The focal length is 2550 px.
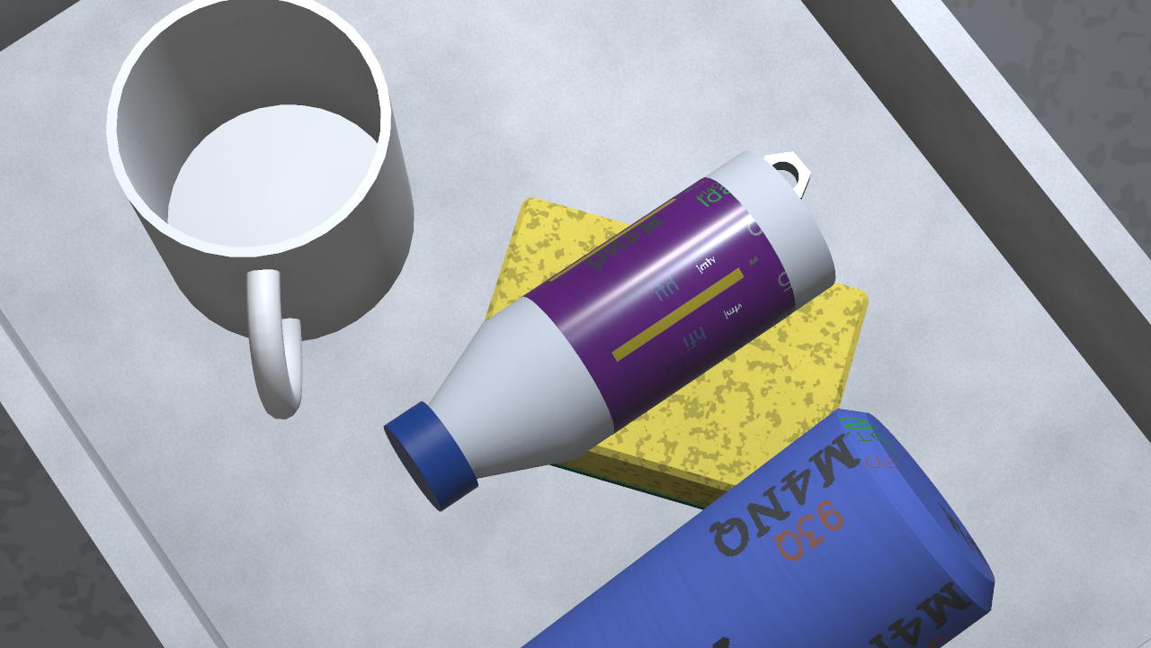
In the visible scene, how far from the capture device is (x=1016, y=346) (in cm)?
82.1

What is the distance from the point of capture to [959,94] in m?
0.773

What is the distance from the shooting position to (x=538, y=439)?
0.730 m

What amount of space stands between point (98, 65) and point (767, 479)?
0.922ft

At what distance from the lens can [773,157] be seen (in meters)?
0.830

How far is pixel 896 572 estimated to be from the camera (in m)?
0.697

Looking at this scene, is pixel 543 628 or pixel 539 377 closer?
pixel 539 377

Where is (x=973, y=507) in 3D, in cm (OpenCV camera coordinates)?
(12.6, 5.8, 80.7)

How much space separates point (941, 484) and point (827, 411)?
0.058 metres

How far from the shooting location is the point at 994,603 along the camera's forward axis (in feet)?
2.620

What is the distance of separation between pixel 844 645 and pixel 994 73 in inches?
7.26

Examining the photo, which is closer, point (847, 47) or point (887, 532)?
point (887, 532)

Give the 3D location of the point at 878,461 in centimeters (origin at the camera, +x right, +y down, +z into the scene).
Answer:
(8.4, 3.8, 70.4)

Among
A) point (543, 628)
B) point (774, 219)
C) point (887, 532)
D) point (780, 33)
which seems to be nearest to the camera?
point (887, 532)

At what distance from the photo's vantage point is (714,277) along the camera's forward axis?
735mm

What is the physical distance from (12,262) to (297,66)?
0.117 m

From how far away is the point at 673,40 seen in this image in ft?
2.788
